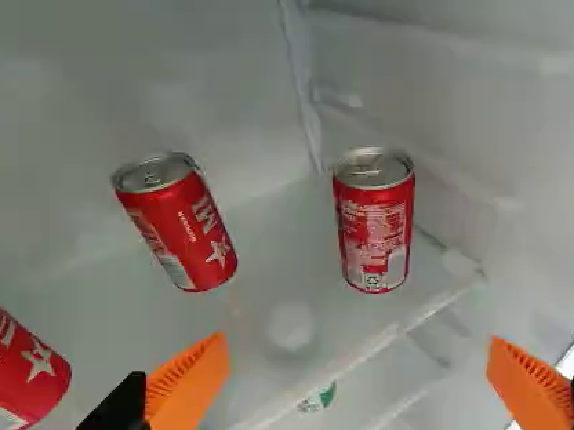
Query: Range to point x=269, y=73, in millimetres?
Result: 385 millimetres
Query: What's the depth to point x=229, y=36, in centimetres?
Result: 35.9 centimetres
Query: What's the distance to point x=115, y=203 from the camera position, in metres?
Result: 0.371 metres
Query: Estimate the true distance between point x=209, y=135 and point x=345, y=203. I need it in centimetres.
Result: 21.5 centimetres
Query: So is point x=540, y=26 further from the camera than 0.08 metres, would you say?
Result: Yes
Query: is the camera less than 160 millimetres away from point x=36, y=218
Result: No
